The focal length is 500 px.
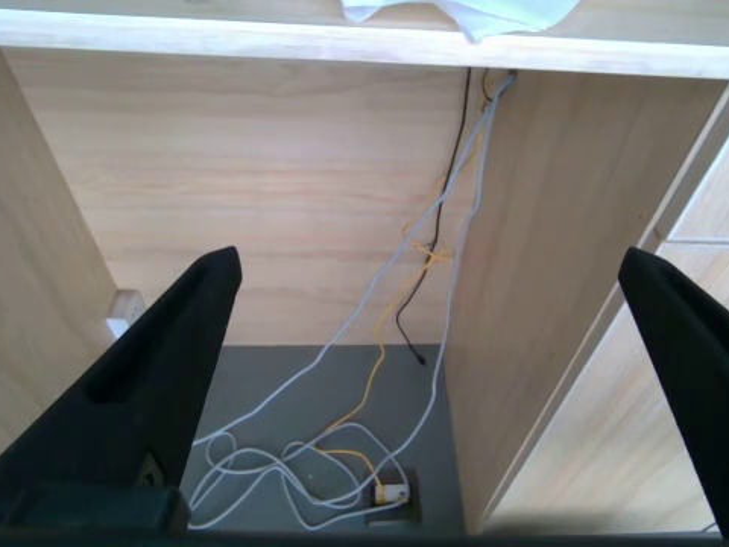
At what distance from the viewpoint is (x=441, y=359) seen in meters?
1.229

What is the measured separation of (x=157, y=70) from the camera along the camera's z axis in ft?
2.620

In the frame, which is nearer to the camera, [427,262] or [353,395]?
[427,262]

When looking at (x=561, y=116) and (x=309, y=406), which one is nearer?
(x=561, y=116)

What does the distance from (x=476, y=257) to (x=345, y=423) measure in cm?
49.4

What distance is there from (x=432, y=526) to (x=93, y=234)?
2.901 feet

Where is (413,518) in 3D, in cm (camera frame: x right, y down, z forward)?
(10.4, 49.9, 101.6)

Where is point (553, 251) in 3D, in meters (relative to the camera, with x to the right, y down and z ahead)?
(0.221, -0.025, 0.576)

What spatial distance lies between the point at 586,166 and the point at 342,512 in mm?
839

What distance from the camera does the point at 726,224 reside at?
35.6 cm

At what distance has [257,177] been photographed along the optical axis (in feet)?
3.042

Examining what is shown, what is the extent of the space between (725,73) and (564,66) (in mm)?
96

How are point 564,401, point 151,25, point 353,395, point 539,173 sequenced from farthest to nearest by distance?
point 353,395
point 539,173
point 564,401
point 151,25

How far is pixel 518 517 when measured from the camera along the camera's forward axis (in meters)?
0.828

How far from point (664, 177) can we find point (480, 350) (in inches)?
22.27

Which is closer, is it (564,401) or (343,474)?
(564,401)

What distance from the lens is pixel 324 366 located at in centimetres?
123.4

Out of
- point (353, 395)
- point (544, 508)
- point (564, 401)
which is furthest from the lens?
point (353, 395)

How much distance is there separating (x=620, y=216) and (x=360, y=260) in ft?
2.227

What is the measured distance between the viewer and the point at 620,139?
43.7cm

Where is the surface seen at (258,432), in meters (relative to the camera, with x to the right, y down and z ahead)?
(-0.229, 0.354, 1.139)

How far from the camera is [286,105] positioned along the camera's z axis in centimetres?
83.0

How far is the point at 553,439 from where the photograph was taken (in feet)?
2.033
